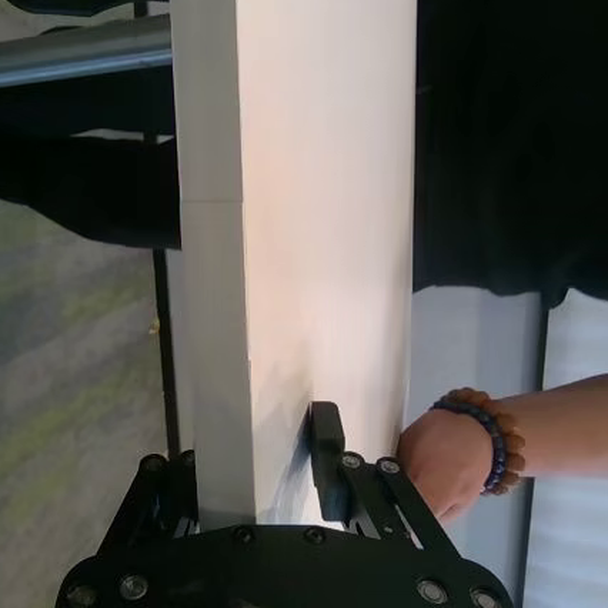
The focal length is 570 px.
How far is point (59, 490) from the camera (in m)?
1.290
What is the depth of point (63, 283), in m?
1.276
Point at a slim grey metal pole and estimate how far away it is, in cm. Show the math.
Position in the image: (124, 44)
Edges: (21, 39), (28, 83)
Span in the image = sqrt((28 - 21)^2 + (83 - 39)^2) = 45 px
Physical span: about 2.7 cm
Distance = focal length * physical span / span in the image = 570 * 2.7 / 45 = 34.2 cm
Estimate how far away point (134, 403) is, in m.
1.581
